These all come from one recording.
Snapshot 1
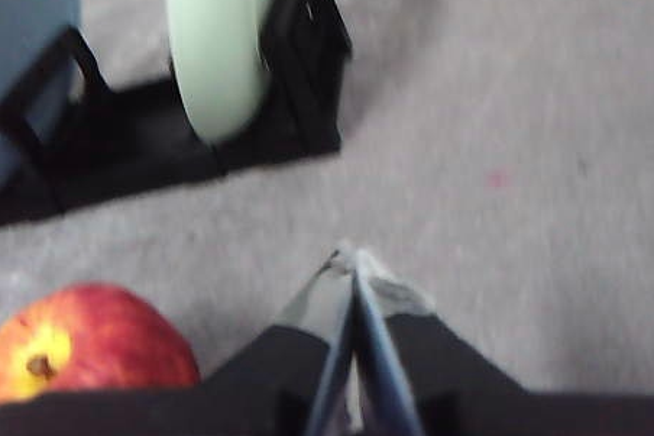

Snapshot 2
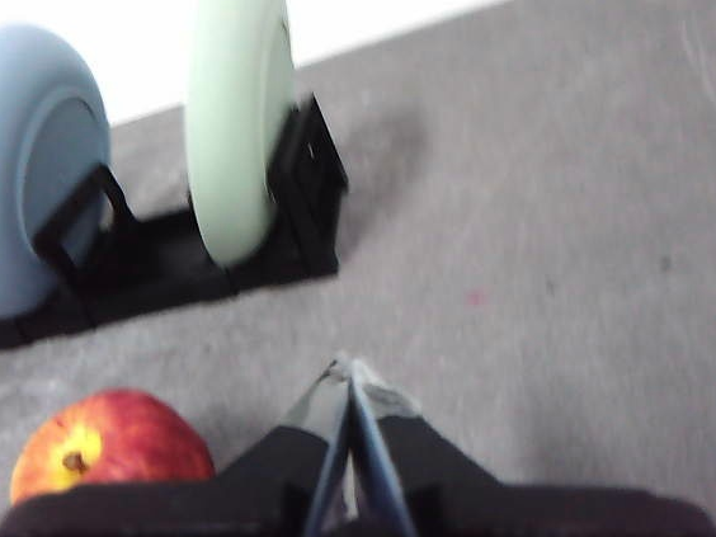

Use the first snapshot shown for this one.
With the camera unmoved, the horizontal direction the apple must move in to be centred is right.
